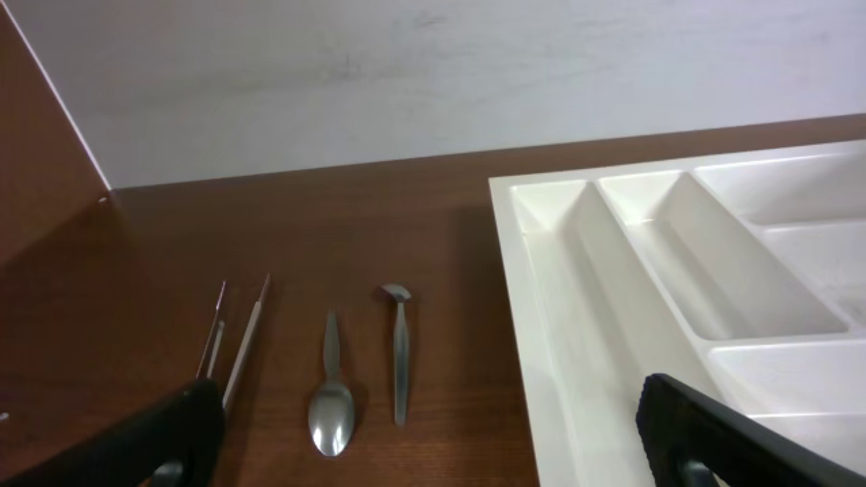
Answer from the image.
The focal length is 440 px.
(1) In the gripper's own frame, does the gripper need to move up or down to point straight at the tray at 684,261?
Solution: down
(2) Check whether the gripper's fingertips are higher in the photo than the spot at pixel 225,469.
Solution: Yep.
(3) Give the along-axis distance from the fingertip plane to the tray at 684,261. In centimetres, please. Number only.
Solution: 25.4
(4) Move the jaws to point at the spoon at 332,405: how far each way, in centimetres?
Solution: 6.2 to the left and 13.2 down
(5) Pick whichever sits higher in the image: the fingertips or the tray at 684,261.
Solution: The tray at 684,261.
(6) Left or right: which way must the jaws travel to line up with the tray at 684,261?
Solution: right
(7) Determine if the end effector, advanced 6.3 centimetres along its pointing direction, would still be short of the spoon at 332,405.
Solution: Yep.
